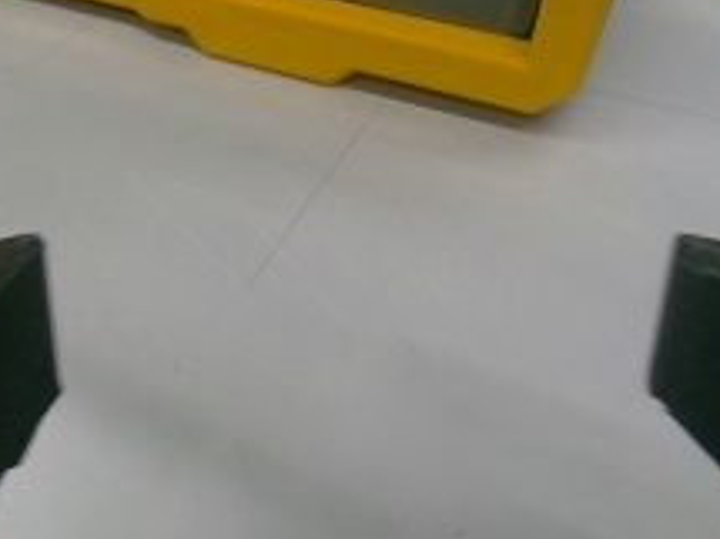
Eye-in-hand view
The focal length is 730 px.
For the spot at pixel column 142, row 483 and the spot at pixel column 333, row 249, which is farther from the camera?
The spot at pixel column 333, row 249 is the more distant one.

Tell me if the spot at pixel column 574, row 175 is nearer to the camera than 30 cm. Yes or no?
yes

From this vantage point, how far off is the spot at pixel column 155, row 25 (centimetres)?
Looks like 27.2 cm.

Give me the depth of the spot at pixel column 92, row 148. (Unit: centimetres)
Looks like 21.5 cm.

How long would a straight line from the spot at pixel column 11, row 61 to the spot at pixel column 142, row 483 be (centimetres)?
17.8 cm

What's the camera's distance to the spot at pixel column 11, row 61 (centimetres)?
Maybe 24.8 cm.

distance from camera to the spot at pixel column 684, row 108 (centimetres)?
I'd estimate 25.3 cm.

